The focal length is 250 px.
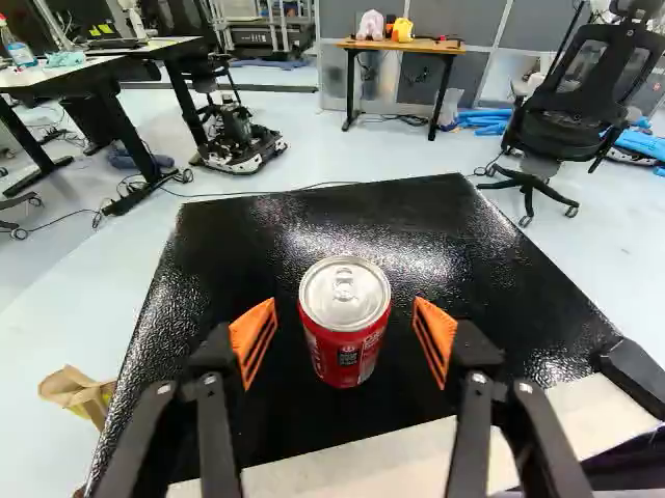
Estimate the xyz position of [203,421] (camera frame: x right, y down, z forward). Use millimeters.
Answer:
(-55, 65, 97)

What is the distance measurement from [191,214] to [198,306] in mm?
171

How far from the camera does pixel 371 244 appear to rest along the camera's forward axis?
0.323m

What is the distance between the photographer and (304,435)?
0.614ft

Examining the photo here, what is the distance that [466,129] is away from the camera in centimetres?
259.8

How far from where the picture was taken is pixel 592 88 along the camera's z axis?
3.732 feet

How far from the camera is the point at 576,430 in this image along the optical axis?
185 mm

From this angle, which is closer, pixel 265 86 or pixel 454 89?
pixel 454 89

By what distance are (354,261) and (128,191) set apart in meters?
2.101

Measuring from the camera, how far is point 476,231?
339mm

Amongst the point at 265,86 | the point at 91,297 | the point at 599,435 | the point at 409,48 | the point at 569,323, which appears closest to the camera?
the point at 599,435

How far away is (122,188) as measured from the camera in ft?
6.083

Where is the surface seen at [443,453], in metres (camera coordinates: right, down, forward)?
(0.072, 0.141, 0.177)

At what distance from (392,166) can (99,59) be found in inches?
73.57

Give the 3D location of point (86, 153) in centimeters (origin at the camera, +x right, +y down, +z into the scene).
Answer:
(-237.7, -98.5, 224.1)

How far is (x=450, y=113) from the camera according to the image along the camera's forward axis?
248.3cm

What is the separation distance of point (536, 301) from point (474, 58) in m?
3.049

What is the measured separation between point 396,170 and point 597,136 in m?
1.201

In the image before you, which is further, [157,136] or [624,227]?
[157,136]

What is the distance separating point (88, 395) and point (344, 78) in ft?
10.505

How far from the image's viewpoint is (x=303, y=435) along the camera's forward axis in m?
0.187

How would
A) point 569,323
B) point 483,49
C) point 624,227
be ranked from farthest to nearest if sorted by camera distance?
point 483,49 > point 624,227 > point 569,323
